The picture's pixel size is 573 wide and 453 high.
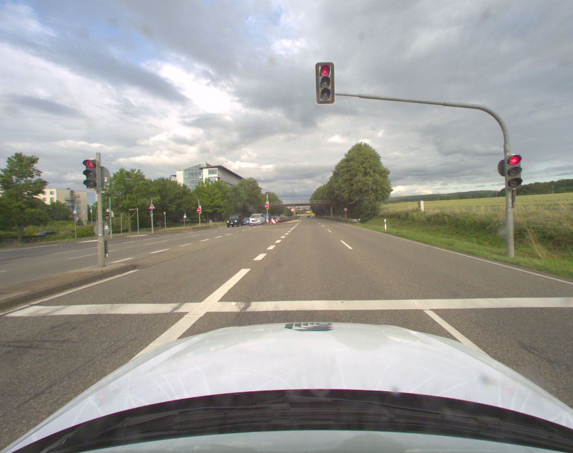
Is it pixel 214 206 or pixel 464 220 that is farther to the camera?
pixel 214 206

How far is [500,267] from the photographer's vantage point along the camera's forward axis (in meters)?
7.46

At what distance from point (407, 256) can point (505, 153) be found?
16.2 feet

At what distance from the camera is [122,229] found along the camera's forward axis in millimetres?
59505

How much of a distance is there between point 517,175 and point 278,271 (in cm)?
862

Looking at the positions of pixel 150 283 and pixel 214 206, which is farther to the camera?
pixel 214 206

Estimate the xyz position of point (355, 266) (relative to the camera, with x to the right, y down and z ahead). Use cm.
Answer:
(198, 112, 822)

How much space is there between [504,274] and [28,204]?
57.9 metres

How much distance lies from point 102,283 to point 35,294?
1.30 meters

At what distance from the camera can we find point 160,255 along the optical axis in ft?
41.0

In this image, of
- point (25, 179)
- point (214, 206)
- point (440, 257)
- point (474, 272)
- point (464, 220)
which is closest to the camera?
point (474, 272)

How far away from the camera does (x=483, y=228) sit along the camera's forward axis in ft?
54.0

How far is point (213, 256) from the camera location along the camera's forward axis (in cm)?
1125

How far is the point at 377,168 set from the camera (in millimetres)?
48052

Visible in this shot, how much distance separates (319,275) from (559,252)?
393 inches

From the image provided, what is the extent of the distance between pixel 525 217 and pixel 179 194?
189ft

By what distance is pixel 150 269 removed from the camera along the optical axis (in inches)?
351

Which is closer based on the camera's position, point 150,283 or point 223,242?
point 150,283

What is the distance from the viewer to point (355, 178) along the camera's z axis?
46.2m

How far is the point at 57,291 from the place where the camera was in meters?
6.46

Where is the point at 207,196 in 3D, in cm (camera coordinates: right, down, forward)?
(-2050, -794, 7830)

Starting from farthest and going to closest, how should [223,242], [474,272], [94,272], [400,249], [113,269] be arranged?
[223,242], [400,249], [113,269], [94,272], [474,272]

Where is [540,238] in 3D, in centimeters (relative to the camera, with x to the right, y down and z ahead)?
(1080, 52, 1170)
